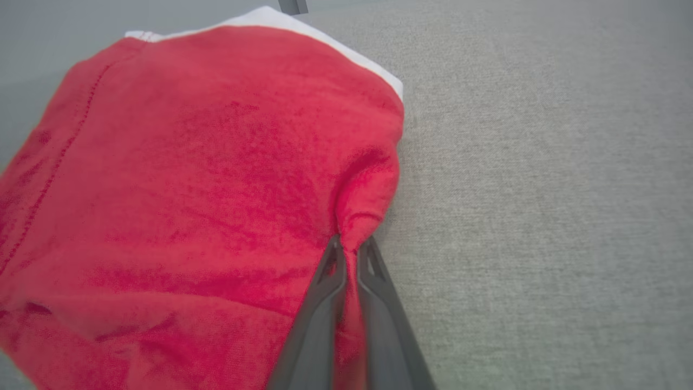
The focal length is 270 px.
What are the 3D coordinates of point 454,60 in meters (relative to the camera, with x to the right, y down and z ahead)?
(0.075, -0.108, 0.182)

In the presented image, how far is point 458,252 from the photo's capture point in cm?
11.3

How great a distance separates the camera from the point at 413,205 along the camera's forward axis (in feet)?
0.413

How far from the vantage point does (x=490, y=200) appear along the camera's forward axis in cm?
12.2

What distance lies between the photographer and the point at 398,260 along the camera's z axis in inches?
4.51

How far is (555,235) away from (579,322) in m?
0.035

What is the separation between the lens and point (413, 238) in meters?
0.118

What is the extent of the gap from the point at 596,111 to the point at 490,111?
5.7 cm

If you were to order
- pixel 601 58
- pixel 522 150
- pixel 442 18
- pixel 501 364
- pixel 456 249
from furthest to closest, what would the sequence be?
pixel 442 18 > pixel 601 58 > pixel 522 150 > pixel 456 249 > pixel 501 364

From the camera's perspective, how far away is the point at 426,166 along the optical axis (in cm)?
13.6

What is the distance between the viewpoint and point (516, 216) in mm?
117

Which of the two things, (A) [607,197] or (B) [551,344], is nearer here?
(B) [551,344]

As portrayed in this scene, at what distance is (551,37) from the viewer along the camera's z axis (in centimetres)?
18.6

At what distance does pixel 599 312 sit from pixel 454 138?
98mm

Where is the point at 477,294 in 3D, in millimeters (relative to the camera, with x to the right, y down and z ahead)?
(51, 30, 104)

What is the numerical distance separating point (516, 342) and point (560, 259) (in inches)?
1.55

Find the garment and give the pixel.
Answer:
(217, 179)
